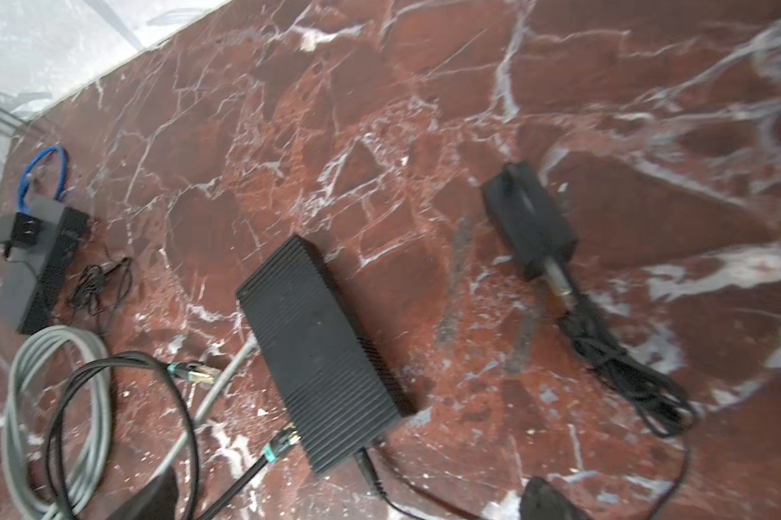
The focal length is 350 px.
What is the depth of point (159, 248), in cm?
36.6
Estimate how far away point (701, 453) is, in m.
0.15
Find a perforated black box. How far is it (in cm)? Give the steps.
Location: (333, 377)
Edges: (259, 267), (366, 444)
Apparent span = sqrt((366 - 259)**2 + (444 - 267)**2) = 207 px
Physical span ~ 13.7 cm
Depth = focal length * physical span / apparent span = 350 * 13.7 / 207 = 23.2 cm
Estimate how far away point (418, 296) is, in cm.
22.7
